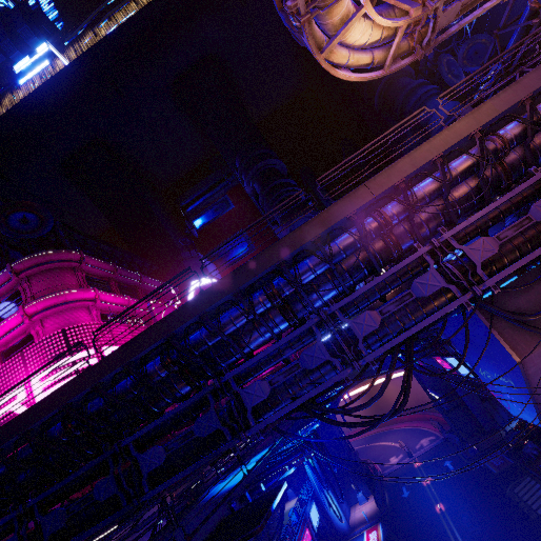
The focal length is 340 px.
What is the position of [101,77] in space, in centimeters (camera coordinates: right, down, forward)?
(-2810, -3218, 5457)

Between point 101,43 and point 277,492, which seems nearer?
point 277,492

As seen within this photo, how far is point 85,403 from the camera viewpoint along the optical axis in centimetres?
1345

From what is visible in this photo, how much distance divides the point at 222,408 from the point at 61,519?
815 cm

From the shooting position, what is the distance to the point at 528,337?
14313mm

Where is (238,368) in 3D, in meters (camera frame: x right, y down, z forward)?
(-1.28, 3.88, 13.48)

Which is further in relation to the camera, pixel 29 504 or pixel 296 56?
pixel 296 56

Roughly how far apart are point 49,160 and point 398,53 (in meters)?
62.8

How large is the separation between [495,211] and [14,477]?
23019mm

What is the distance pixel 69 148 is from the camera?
58048mm

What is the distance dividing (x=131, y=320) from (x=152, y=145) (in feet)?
143

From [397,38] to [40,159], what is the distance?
6356 cm

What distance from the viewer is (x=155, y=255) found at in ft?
212

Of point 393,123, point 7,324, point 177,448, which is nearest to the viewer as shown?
point 177,448

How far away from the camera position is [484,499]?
28350 mm

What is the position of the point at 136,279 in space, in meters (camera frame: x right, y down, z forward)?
(-17.21, 1.07, 42.96)

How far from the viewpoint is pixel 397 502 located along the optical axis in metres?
36.6

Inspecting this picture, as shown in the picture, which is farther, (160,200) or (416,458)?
(160,200)

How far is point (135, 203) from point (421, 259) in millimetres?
60213

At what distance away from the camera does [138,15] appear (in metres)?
55.6

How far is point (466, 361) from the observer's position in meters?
22.8

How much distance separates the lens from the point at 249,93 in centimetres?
6809

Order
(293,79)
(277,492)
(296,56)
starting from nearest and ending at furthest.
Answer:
(277,492), (296,56), (293,79)
